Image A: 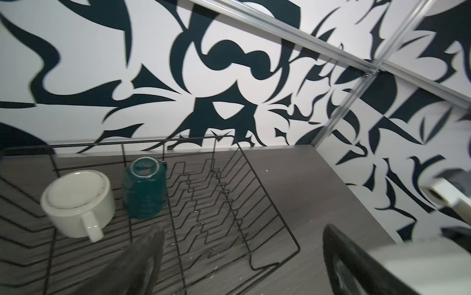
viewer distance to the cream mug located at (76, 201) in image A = 257 millimetres
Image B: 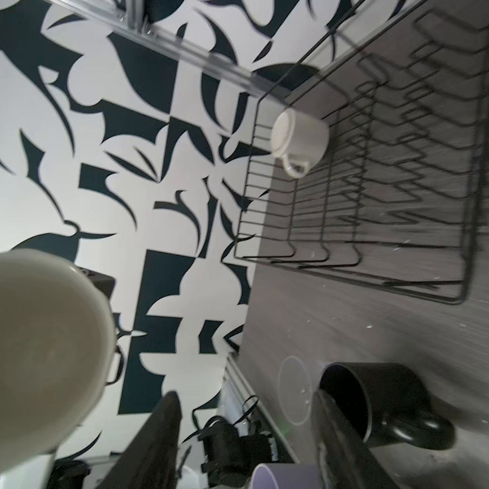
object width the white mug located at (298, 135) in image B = 105 millimetres
